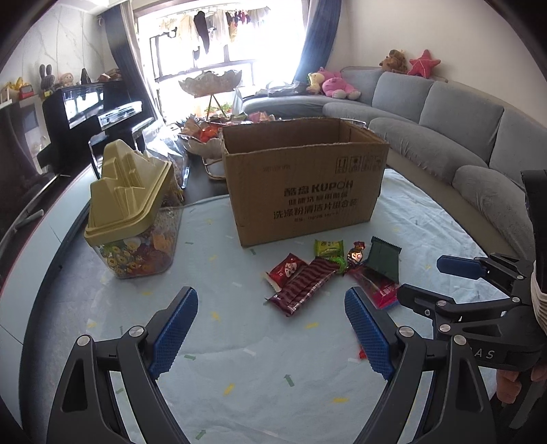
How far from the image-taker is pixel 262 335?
0.706 feet

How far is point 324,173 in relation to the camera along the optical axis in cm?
25.9

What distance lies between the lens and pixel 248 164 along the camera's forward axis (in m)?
0.23

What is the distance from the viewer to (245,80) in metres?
3.24

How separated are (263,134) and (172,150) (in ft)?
1.01

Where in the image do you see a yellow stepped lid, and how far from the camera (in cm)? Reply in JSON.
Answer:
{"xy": [132, 212], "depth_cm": 22.8}

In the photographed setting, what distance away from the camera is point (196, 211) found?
0.40 m

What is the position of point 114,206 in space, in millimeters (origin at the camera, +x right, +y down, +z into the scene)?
(-201, -34, 214)

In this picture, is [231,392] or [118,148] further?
[118,148]

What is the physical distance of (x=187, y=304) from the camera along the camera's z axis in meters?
0.10

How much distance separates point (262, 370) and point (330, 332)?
0.09 metres

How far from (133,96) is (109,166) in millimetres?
2592

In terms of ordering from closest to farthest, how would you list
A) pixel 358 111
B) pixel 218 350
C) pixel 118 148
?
pixel 218 350, pixel 118 148, pixel 358 111

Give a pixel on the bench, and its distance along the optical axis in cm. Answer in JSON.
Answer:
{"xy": [239, 376], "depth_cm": 17.9}

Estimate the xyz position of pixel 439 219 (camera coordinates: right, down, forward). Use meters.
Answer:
(0.358, -0.028, 0.341)

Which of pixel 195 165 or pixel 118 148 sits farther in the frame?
pixel 195 165

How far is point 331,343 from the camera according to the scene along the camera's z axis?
0.657 ft

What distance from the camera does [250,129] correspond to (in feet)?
1.09

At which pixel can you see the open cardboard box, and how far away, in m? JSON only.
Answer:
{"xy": [304, 184], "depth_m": 0.265}

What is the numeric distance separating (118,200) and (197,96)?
426 mm
